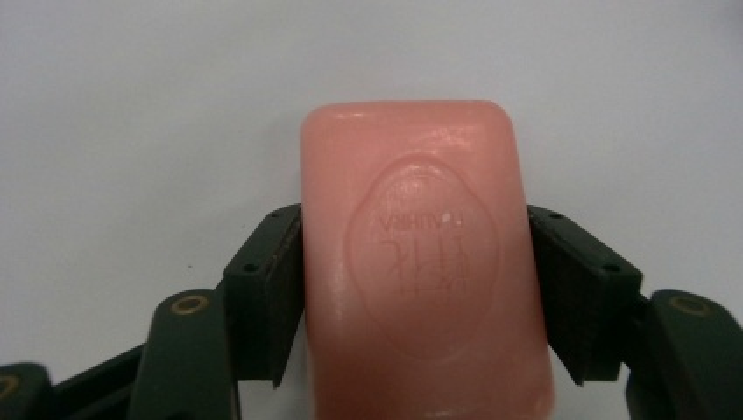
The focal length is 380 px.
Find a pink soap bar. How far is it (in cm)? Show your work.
Pixel: (426, 338)
Edges: (304, 265), (532, 258)
Apparent span = √((532 - 304)² + (265 - 258)²) = 228 px
True span ≈ 4.8 cm
Depth = focal length × true span / apparent span = 380 × 4.8 / 228 = 8.0 cm
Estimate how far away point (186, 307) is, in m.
0.065
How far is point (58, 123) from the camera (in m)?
0.114
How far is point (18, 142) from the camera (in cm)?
11.3
